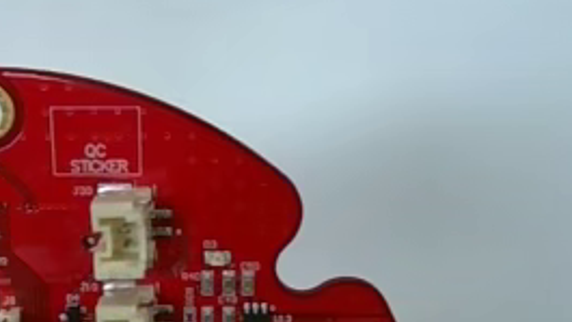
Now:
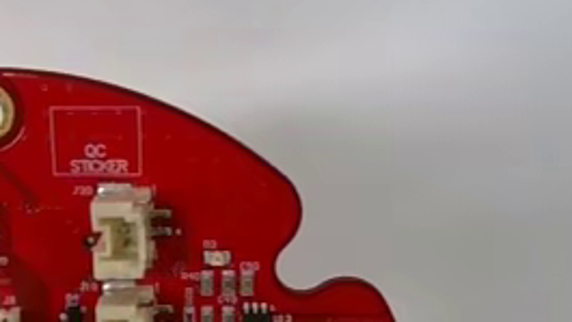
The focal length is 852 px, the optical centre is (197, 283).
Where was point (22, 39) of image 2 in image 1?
hidden
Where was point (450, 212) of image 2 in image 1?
[405, 265]
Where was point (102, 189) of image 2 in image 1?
moved
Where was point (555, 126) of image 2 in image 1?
[469, 207]
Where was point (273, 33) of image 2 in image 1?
[289, 155]
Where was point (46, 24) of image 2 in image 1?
hidden
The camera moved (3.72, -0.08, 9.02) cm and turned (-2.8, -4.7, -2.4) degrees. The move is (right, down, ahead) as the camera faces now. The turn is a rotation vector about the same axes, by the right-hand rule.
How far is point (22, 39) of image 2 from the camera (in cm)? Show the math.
In image 1: hidden, so can't triangulate
Estimated depth ≈ 17.2 cm
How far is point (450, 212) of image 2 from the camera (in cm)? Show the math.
In image 1: (405, 265)
Lens distortion: small
Corrected for the turn = (405, 265) rotated by (2.8, 4.7, 2.4) degrees = (483, 233)
Parallax in x = 483 − 450 = 33 px
Pixels from centre = 483 − 197 = 286 px
Depth = (focal length × move right − pixels from centre × move ahead) ÷ parallax = (852 × 3.72 − 286 × 9.02) ÷ 33 = (3169.44 − 2579.72) ÷ 33 = 589.72 ÷ 33 = 17.9 cm
